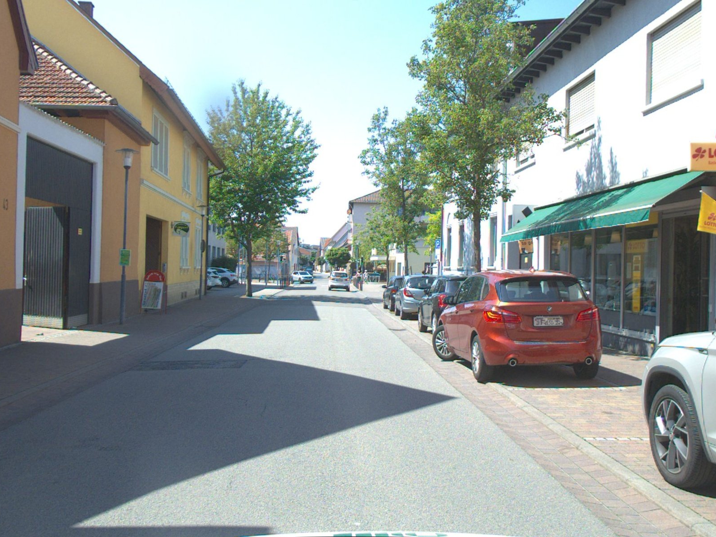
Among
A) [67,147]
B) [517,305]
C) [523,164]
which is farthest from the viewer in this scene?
[523,164]

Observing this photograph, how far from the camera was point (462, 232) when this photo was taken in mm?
31154

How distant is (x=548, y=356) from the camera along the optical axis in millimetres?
10051

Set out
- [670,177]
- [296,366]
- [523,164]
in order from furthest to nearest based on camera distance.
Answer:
[523,164] → [670,177] → [296,366]

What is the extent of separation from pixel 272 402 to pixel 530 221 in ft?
41.1

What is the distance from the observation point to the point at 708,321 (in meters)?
5.02

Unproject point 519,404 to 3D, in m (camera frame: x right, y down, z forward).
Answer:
(1.81, 1.46, 8.15)

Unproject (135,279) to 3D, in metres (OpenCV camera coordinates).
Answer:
(-7.13, 0.32, 23.14)

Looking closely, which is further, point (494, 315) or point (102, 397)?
point (494, 315)

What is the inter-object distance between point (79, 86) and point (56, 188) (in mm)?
4090

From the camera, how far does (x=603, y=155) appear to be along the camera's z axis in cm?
1605

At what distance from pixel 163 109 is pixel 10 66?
1378 centimetres

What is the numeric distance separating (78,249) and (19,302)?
12.2ft

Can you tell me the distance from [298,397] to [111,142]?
554 inches

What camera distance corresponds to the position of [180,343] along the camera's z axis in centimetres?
1400

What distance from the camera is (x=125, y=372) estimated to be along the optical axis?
9773 mm

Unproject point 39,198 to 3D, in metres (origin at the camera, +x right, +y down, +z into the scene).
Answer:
(-7.86, -1.65, 17.76)

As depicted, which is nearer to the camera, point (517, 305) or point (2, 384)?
point (2, 384)

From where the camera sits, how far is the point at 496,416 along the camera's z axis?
7.43m

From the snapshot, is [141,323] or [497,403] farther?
[141,323]

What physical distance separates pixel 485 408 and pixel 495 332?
235cm

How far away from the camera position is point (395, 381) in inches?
381

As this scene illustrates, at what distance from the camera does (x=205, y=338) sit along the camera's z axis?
49.3ft
